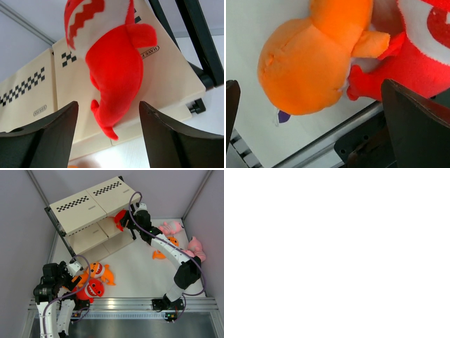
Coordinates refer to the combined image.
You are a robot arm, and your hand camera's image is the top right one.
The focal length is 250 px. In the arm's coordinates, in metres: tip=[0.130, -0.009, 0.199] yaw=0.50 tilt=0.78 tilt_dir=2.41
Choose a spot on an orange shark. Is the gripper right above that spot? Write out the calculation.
Orange shark: at (313, 54)
Spot straight below the gripper: (347, 57)
Gap right in the picture ~ -0.030 m
Gap up in the picture ~ 0.004 m
Picture right, in the arm's axes = (cos(yaw), sin(yaw)) = (cos(0.50), sin(0.50)) = (0.878, 0.479)
Picture up, in the arm's axes = (-sin(yaw), cos(yaw)) = (-0.479, 0.878)
Move = gap right * picture right + gap up * picture up = -0.030 * (0.878, 0.479) + 0.004 * (-0.479, 0.878) = (-0.028, -0.011) m
Target = tip + move = (0.130, -0.009) + (-0.028, -0.011) = (0.102, -0.020) m
Length of the move = sqrt((-0.028)**2 + (-0.011)**2) = 0.030 m
Lined up (within 0.02 m)? 0.030 >= 0.02, so no
